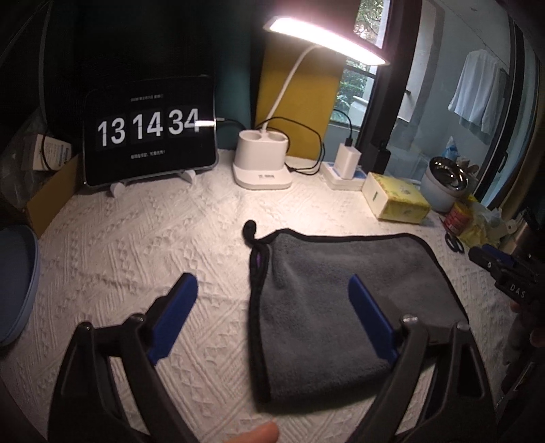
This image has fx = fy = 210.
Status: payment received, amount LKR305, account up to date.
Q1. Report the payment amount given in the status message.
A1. The payment amount is LKR305.

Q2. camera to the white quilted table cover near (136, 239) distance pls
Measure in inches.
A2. 8.9 inches

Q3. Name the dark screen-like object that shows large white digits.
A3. A digital clock display.

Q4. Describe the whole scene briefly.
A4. A table with a white textured cover holds a grey cloth with dark edging, with black and blue gripper fingers in the foreground. Along the back are a screen showing the time, a lit lamp, a yellowish box and some other small items. A window is behind the table on the right, and a white garment can be seen hanging there.

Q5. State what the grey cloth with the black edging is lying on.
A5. The grey cloth is lying on a white textured table cover.

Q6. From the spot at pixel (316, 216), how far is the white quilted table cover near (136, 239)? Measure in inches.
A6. 10.3 inches

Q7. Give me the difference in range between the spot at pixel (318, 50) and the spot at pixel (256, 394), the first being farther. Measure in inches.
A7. 4.8 inches

